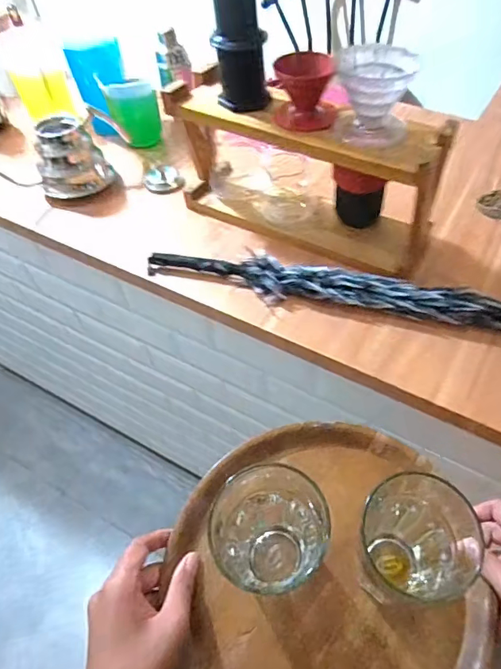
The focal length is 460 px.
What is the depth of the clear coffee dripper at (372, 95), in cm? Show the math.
Opposite edges: (377, 43), (378, 147)
Real size: about 14.6 cm
Size in the image = sqrt((378 - 377)^2 + (147 - 43)^2) = 104 px
Distance = focal length * real size / size in the image = 460 * 14.6 / 104 = 64.6 cm
